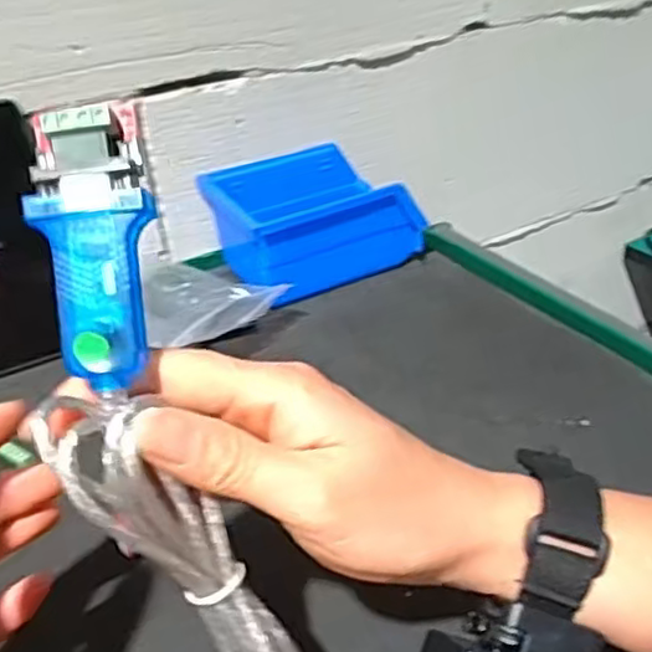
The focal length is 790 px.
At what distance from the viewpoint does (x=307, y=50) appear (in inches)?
23.68

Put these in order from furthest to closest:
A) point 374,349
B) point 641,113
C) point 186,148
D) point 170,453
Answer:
point 641,113
point 186,148
point 374,349
point 170,453

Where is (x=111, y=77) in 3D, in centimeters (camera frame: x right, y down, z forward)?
(-14.2, -16.4, 53.7)

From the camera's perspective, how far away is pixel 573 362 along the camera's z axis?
475 millimetres

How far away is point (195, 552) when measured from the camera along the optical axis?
0.801ft

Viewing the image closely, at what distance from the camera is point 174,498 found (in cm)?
24.2

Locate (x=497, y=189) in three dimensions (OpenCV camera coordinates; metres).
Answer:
(0.222, -0.177, 1.016)

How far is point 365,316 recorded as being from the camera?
531 mm

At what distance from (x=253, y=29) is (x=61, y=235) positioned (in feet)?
1.273

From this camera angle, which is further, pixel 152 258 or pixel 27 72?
pixel 152 258

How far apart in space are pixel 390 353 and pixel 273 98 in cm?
23.3

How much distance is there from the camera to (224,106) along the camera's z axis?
589 millimetres

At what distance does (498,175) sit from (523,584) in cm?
81.9

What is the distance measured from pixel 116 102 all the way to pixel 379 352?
0.248 meters

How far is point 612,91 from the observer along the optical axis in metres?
0.913

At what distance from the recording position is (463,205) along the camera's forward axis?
1.051m

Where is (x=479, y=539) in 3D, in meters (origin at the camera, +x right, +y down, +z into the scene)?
(0.050, 0.069, 0.249)

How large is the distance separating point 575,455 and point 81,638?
0.977 feet

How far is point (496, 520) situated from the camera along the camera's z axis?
0.837 ft

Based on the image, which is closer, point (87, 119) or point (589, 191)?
point (87, 119)

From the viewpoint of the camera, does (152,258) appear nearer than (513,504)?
No

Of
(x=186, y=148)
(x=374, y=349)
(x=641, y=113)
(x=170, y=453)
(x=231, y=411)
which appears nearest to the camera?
(x=170, y=453)

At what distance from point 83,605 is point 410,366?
0.228m
